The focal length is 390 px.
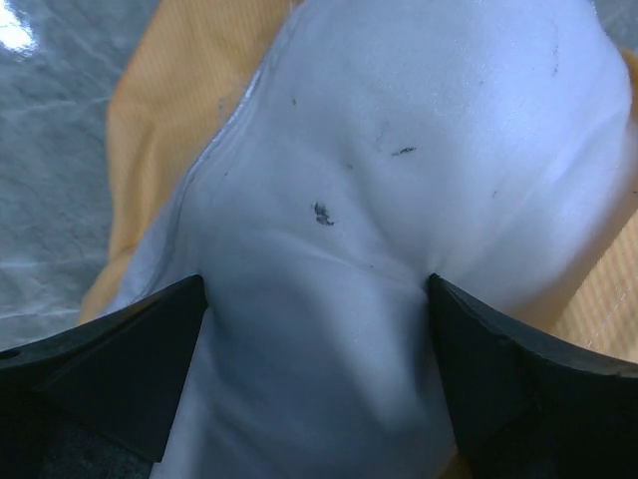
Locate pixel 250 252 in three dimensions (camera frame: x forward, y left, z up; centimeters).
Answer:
(13.6, 2.6, -0.5)

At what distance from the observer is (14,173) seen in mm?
164

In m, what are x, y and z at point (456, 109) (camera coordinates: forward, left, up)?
(0.130, -0.043, 0.043)

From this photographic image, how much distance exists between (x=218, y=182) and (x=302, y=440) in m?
0.095

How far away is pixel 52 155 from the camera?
16.5 cm

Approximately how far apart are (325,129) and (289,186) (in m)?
0.023

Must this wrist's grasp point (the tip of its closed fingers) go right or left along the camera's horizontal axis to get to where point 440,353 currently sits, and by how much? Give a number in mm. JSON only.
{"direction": "right", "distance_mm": 43}

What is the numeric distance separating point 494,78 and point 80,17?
15.5 cm

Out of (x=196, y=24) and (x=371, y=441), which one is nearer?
(x=371, y=441)

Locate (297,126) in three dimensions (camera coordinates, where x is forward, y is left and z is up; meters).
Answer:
(0.138, 0.010, 0.039)

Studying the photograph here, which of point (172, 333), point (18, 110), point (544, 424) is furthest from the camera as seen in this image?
point (18, 110)

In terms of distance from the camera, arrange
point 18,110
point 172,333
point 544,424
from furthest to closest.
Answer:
point 18,110
point 172,333
point 544,424

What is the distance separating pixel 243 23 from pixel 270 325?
126mm

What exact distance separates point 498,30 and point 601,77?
0.046 metres

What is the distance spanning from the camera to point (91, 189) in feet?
0.579

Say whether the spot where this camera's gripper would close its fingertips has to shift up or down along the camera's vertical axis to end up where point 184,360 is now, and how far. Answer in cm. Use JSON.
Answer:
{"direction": "down", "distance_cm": 2.2}

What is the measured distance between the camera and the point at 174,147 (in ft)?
0.562

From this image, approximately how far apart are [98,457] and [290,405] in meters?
0.064

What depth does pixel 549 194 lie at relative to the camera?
0.143 meters

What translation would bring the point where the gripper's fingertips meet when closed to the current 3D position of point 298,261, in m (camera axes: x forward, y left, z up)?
(-0.018, 0.004, 0.010)

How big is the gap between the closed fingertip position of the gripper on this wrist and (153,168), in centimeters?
9.0

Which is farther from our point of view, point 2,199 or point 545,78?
point 2,199

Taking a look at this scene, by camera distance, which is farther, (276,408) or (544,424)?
(276,408)

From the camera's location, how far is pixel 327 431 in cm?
13.2

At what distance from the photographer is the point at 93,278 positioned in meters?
0.195

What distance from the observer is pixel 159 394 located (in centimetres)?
11.1

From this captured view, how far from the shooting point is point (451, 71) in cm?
12.9
